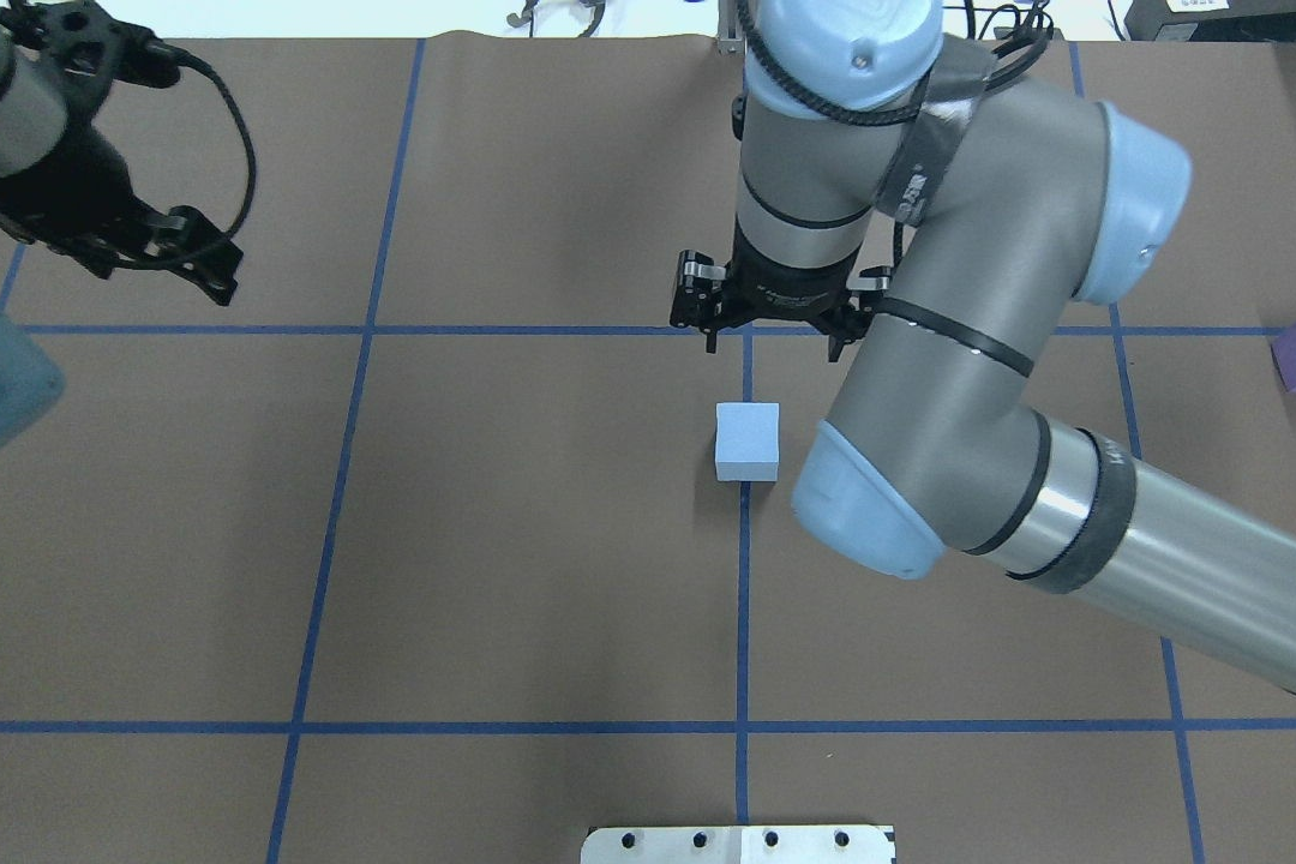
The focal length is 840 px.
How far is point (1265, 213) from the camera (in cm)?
96.0
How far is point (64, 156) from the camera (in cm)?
47.0
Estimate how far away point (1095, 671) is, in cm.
78.1
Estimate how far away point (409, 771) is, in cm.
73.9
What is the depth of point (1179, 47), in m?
1.04
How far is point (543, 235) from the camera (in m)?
0.94
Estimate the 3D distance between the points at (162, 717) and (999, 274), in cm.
82.3
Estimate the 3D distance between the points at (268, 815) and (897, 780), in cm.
54.9
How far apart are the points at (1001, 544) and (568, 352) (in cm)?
61.6
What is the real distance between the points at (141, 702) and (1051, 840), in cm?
82.0
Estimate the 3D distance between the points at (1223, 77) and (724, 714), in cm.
95.4
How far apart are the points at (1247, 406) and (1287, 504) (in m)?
0.11
